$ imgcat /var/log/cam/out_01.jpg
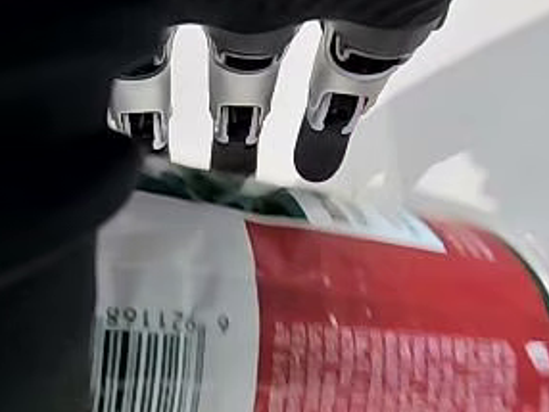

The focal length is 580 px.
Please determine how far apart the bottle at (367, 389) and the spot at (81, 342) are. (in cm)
4.6
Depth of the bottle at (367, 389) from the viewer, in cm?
8.9
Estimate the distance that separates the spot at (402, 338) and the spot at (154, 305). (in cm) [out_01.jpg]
4.0
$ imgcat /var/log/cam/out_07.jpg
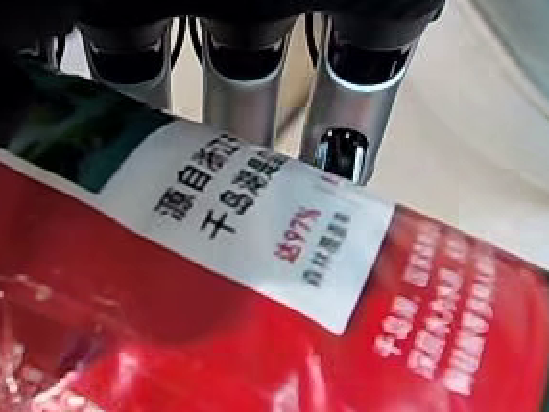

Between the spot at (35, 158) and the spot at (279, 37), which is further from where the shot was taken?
spot at (279, 37)
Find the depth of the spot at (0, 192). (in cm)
8.1
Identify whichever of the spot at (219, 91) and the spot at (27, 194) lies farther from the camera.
spot at (219, 91)
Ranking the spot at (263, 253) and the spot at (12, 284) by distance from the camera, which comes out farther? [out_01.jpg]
spot at (263, 253)
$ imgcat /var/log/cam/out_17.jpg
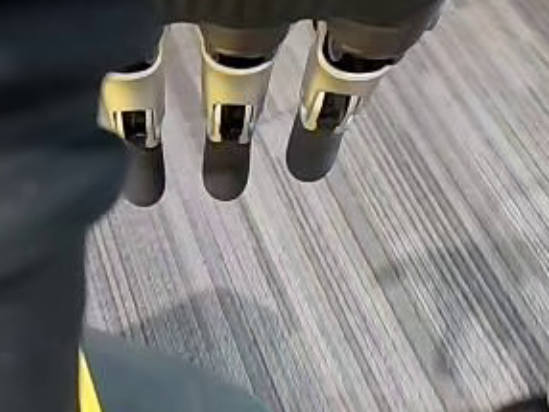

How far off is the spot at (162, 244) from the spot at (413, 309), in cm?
30.3
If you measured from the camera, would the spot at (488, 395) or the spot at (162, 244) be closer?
spot at (488, 395)
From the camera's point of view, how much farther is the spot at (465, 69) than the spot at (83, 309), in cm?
60.6
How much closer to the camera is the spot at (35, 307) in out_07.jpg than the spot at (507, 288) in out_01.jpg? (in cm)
3.4
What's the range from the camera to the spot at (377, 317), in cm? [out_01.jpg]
9.2
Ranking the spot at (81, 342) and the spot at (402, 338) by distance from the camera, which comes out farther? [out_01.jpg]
spot at (402, 338)
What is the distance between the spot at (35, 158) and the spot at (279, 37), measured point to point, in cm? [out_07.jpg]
5.8
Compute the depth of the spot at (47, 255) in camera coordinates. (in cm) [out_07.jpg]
7.6
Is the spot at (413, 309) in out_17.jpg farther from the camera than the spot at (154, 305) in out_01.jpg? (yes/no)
yes
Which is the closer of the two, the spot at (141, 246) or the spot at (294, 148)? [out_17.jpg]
spot at (294, 148)
